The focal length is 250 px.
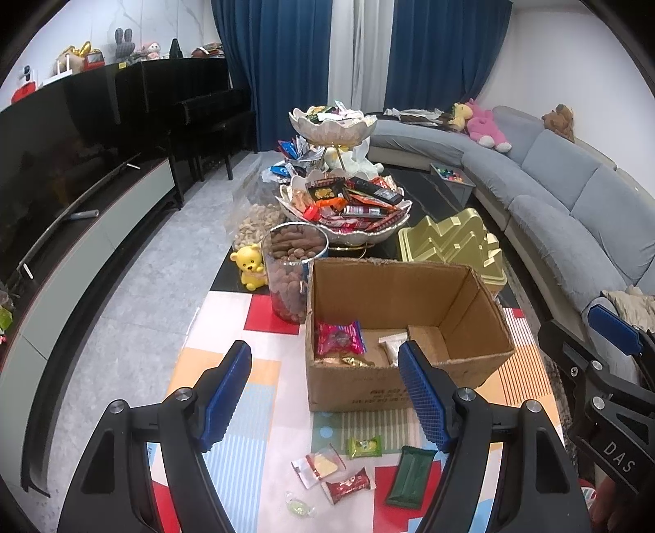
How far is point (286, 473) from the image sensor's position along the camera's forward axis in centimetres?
25.3

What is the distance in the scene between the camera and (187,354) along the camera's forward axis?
0.368m

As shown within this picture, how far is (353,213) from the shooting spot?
0.461 meters

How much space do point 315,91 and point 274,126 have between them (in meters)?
0.542

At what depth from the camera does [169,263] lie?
1125 mm

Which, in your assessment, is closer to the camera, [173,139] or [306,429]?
[306,429]

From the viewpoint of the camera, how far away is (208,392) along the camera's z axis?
0.075 metres

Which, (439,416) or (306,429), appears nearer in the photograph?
(439,416)

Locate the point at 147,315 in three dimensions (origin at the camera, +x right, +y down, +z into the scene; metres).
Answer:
(-0.773, 0.160, 0.896)

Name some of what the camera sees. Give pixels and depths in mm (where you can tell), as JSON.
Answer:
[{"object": "pink packet", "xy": [339, 336], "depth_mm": 354}, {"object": "red packet", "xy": [348, 490], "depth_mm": 225}, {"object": "dark green bar", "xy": [410, 475], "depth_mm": 240}, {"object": "small green packet", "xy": [364, 447], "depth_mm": 271}, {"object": "gold tin", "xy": [455, 245], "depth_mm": 364}, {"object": "gold-wrapped snack", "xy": [353, 361]}]

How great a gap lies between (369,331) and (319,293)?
12.2cm

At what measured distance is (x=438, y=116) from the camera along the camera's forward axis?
1.686 meters

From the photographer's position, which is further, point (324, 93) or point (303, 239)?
point (324, 93)

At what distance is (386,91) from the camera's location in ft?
6.278

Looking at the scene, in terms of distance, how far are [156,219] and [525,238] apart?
2.167 metres

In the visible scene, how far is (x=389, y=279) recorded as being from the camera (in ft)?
1.086

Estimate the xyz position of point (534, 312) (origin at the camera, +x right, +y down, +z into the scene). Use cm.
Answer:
(104.7, 16.7, 93.1)

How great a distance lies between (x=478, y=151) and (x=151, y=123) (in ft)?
7.451
